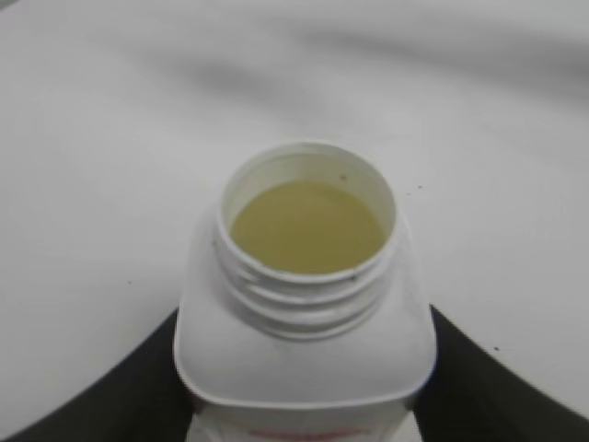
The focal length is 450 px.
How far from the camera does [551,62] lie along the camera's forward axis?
299 millimetres

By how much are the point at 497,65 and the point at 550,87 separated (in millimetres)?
35

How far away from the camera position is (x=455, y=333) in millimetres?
99

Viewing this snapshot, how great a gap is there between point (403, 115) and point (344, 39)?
8.6 centimetres

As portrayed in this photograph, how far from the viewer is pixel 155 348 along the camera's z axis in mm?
95

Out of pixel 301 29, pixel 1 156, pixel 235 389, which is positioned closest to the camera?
pixel 235 389

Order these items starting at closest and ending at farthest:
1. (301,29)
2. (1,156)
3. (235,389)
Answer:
(235,389) < (1,156) < (301,29)

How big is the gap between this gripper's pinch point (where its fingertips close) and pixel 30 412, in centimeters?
11.2

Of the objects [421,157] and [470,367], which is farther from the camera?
[421,157]

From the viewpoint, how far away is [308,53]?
0.303 m

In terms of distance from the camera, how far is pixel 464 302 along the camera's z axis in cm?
18.7

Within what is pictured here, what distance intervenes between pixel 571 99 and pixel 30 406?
31.4 cm

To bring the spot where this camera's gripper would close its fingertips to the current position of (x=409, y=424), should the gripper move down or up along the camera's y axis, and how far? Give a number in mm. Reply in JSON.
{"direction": "down", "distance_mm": 38}

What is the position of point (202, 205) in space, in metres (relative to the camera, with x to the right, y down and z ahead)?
(-0.045, 0.000, 0.219)

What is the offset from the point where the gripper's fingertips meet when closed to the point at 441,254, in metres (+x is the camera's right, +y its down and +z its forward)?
(0.063, -0.014, 0.082)

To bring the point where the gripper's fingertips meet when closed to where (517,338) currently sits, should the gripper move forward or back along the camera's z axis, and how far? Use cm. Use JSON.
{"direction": "forward", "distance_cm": 5.8}

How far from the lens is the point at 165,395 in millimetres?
91

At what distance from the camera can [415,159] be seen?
0.241 metres

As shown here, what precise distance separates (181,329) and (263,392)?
0.072 feet

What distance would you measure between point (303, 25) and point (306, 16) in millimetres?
13

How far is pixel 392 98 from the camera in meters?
0.275

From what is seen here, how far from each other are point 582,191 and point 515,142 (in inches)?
1.66

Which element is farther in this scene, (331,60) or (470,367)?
(331,60)

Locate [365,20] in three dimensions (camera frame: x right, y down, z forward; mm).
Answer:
(52, -134, 330)

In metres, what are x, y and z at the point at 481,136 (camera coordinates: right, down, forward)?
(0.104, -0.038, 0.253)

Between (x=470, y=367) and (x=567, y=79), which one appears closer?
(x=470, y=367)

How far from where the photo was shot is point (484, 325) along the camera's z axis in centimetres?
18.1
